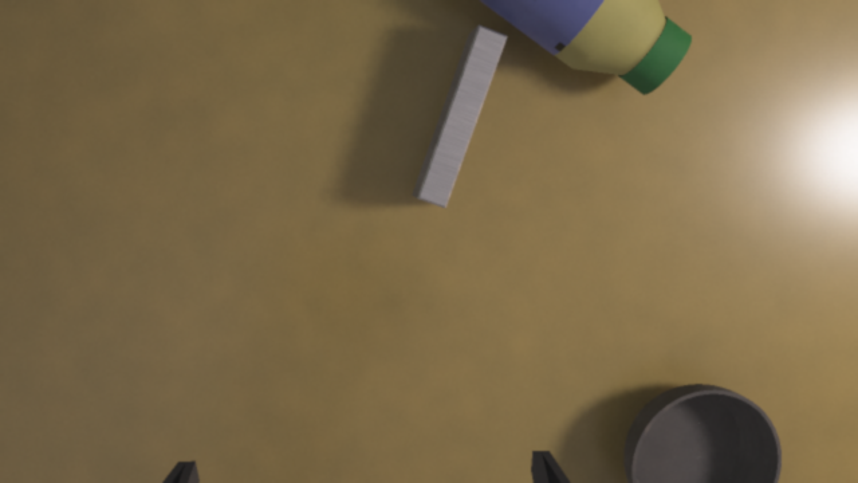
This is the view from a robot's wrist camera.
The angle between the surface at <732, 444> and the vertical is 89°.
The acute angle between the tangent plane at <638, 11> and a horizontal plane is 28°.
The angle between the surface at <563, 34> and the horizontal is 55°.
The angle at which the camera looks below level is 81°.
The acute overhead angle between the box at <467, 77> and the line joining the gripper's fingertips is 69°.
